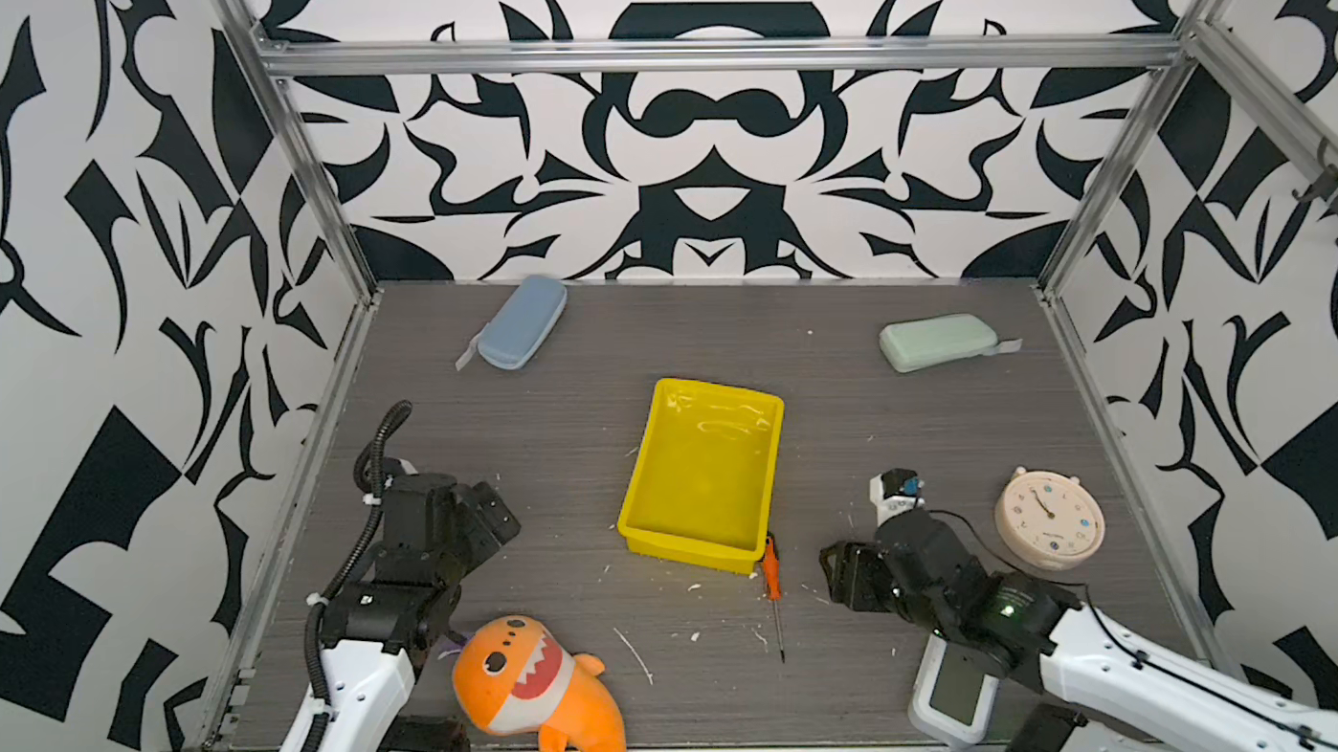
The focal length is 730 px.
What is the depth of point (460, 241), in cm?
121.5
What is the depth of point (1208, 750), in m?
0.483
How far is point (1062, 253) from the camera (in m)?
1.207
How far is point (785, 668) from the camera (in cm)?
84.1
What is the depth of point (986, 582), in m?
0.639
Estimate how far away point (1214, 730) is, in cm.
47.5
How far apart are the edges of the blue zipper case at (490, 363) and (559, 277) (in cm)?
18.7
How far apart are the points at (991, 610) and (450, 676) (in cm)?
53.9
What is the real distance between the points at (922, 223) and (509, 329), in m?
0.692
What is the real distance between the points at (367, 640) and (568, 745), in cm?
31.0
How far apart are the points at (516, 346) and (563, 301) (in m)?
0.112
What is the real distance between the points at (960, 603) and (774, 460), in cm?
34.3
